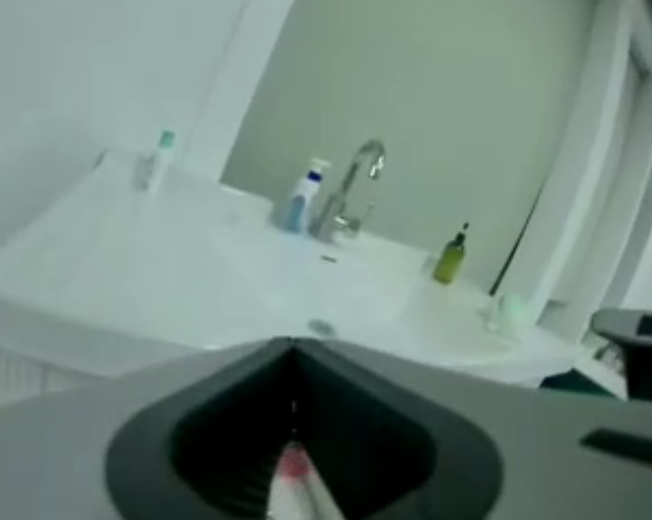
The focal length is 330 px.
Tell me the distance from the viewpoint to the point at column 146, row 317. (in cm) -> 23.8
Which is closest to the camera between the point at column 20, row 46 and the point at column 458, row 295? -> point at column 20, row 46
Straight-line distance, the point at column 313, row 241 to the point at column 146, row 317, in cm? -> 51.9
